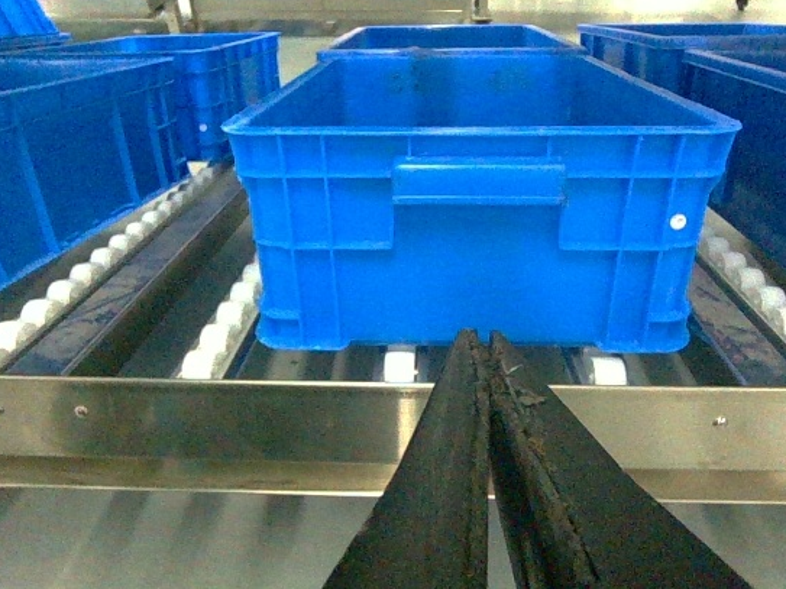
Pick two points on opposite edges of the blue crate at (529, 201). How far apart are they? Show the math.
True size ≈ 29.0 cm
Opposite edges: (250, 200), (706, 202)
Apparent size = √((706 - 250)² + (202 - 200)²) = 456 px
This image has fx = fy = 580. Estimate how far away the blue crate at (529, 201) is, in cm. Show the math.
Depth = focal length · true size / apparent size = 580 · 29.0 / 456 = 36.9 cm
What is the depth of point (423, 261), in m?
0.385
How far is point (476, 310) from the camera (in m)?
0.404
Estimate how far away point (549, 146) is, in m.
0.343
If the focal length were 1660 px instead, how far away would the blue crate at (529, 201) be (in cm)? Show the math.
Depth = focal length · true size / apparent size = 1660 · 29.0 / 456 = 105.6 cm
